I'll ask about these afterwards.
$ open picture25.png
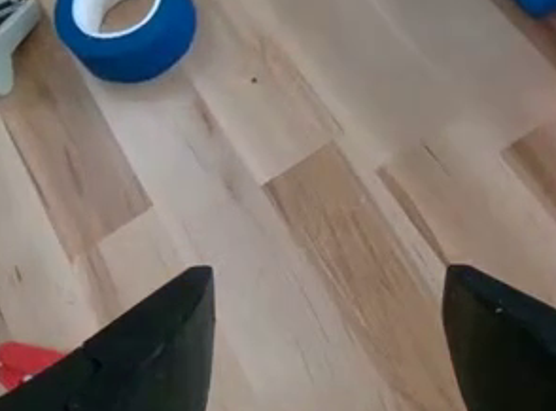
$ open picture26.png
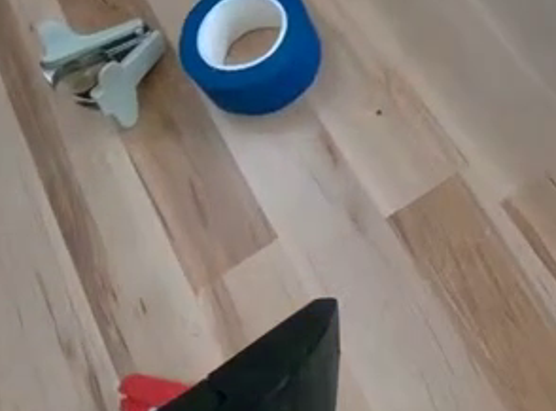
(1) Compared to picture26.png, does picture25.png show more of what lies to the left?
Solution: No
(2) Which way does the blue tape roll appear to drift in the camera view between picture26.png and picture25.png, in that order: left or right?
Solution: Left
